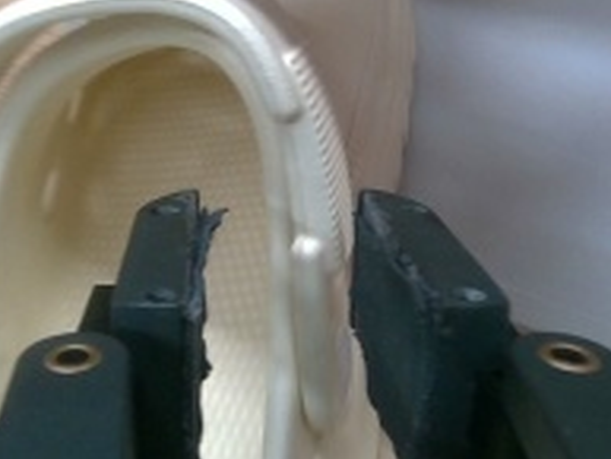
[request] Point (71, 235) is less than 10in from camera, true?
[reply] yes
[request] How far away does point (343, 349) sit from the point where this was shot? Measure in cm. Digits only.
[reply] 11.6
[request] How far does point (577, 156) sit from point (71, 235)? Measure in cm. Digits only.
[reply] 14.4
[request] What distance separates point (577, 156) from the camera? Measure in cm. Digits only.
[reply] 20.7
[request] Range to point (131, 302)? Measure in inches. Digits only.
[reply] 2.9
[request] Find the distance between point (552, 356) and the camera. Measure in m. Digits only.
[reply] 0.075
